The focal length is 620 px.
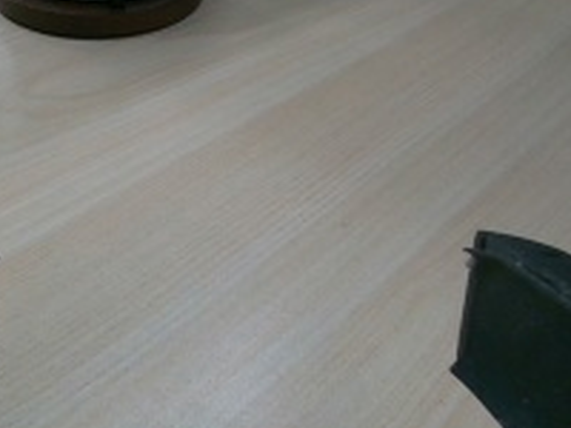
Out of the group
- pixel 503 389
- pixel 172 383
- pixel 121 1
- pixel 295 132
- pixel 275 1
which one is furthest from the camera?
pixel 275 1

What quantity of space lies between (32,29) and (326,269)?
0.181 metres

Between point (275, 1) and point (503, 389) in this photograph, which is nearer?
point (503, 389)

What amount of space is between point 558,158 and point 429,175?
5.3 cm

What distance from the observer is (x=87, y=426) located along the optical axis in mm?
139

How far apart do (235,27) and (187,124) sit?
3.34 inches

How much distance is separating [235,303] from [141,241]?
1.42 inches

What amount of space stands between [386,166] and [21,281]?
13.2cm

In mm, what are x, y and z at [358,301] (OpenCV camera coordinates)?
(20, 25, 182)

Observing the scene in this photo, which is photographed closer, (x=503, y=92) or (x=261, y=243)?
(x=261, y=243)

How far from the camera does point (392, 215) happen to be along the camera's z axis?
0.696 ft

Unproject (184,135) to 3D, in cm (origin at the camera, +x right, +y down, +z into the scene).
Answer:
(-3.8, -2.9, 22.8)

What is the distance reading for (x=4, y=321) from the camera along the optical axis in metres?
0.155

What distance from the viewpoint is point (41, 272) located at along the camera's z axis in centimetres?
17.0

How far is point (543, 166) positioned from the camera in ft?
0.801

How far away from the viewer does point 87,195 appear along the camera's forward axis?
7.72 inches

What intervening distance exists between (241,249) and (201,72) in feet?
0.342

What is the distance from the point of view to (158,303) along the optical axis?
0.554ft

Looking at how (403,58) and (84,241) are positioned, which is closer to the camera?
(84,241)

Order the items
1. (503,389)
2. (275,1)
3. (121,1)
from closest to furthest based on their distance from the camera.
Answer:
1. (503,389)
2. (121,1)
3. (275,1)

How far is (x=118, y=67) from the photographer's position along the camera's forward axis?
256mm

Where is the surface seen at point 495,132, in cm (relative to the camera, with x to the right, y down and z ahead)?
(7.9, -3.1, 25.7)

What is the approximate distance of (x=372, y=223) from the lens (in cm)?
20.7
